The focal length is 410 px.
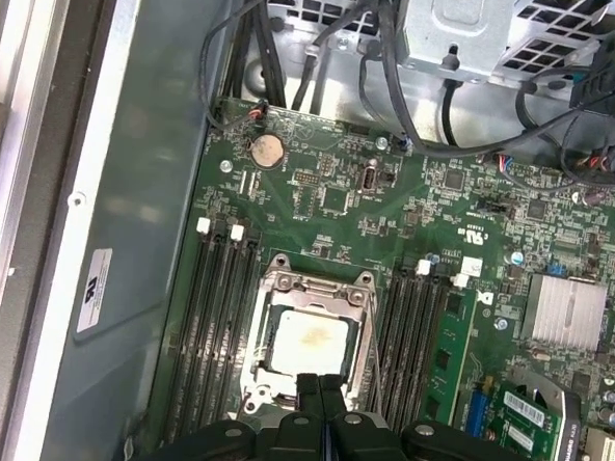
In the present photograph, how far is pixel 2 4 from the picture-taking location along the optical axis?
0.911 ft

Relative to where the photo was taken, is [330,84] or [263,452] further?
[330,84]

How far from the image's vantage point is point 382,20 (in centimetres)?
20.1

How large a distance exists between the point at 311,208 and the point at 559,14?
170 millimetres

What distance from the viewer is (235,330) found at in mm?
257

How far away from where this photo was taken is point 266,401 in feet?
0.835

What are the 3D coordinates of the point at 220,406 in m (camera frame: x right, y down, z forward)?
(-0.054, 0.111, 0.255)

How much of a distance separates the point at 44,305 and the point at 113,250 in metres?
0.050

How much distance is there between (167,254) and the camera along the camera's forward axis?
0.238m

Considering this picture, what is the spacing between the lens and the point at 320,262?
0.264 m

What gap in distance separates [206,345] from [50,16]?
0.250 meters

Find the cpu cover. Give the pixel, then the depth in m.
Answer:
(315, 288), 0.257 m

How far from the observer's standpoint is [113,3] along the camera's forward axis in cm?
11.2

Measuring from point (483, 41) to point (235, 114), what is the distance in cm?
14.7

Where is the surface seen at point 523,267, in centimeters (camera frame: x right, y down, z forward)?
(14.1, 2.4, 27.3)

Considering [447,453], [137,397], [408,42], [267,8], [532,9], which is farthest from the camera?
[267,8]

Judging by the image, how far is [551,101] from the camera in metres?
0.292

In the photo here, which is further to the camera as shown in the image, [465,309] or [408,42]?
[465,309]
